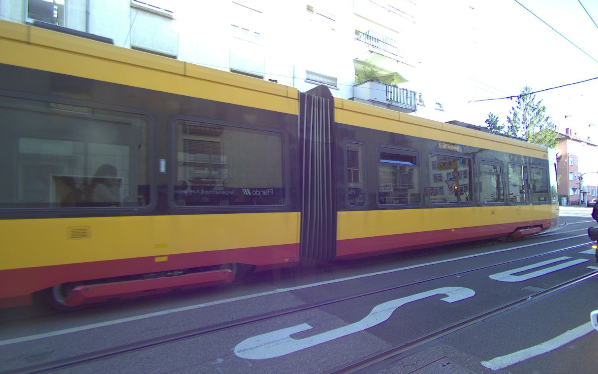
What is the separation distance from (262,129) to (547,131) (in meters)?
62.8

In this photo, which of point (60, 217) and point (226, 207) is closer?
point (60, 217)

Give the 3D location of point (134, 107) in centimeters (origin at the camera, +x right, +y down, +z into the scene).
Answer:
(-212, -98, 406)

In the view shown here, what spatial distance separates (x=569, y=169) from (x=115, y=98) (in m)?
76.5

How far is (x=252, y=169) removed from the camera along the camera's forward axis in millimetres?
7439

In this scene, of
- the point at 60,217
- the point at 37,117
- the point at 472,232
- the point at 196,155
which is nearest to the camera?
the point at 60,217

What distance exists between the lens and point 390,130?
22.1 ft

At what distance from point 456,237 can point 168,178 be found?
23.5ft

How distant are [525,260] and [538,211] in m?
5.38

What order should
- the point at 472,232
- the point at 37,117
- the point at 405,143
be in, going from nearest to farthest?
the point at 37,117 → the point at 405,143 → the point at 472,232

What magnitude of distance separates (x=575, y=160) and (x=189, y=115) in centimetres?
7927

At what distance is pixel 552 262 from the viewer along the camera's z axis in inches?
266

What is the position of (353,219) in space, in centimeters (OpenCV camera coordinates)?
(106, 61, 602)

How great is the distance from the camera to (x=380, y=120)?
21.6 ft

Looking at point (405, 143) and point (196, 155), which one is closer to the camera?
point (196, 155)

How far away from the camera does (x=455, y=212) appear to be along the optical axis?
803 centimetres

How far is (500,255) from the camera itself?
25.1ft

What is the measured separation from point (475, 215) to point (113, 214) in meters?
8.59

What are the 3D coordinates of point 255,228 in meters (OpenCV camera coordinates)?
(-0.67, 0.63, 4.88)

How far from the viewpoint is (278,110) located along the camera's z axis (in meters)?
5.34

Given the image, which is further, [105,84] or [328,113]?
[328,113]

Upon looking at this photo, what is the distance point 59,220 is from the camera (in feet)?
11.7

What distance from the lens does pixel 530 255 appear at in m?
7.57
